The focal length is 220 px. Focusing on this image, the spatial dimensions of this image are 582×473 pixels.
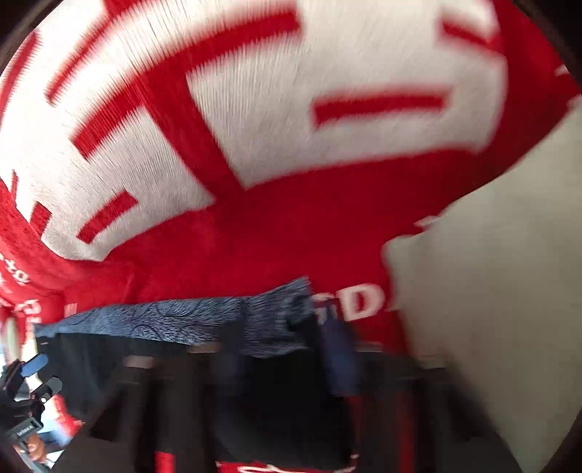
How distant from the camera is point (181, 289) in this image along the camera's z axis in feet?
0.74

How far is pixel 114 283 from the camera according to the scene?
234 mm

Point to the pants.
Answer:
[175,324]

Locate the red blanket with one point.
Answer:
(291, 226)

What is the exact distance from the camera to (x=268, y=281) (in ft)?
0.66

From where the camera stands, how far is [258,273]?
0.20 meters

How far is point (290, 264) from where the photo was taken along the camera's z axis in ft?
0.65

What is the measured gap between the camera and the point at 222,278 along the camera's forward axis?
0.21 metres
